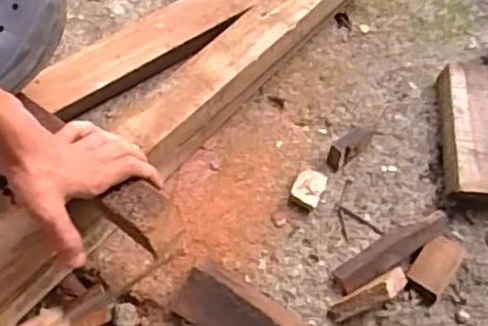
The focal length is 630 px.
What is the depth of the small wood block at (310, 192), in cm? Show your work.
Edges: (317, 170), (299, 207)
Real size ≈ 4.5 cm
Size in pixels = √((317 - 299)² + (207 - 170)²) = 41 px
Depth = focal length × real size / size in pixels = 630 × 4.5 / 41 = 69.1 cm
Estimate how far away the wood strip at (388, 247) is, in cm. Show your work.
Edges: (337, 288), (444, 213)
Real size ≈ 14.0 cm
Size in pixels = √((444 - 337)² + (288 - 213)²) = 131 px
Depth = focal length × real size / size in pixels = 630 × 14.0 / 131 = 67.3 cm
